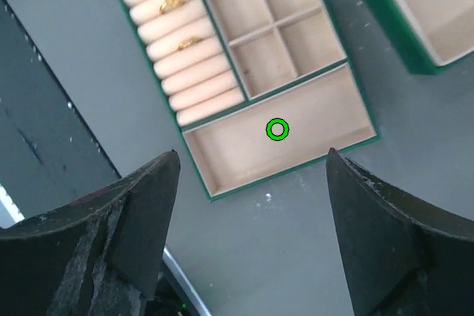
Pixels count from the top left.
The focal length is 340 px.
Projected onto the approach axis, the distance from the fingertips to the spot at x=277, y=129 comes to 0.100 m.
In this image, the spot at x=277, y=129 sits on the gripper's right.
